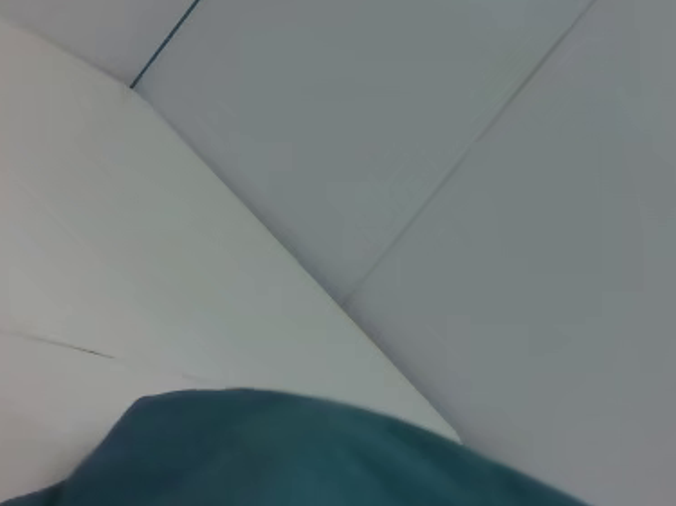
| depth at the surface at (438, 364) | 1012 mm |
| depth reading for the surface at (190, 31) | 1254 mm |
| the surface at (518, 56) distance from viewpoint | 1042 mm |
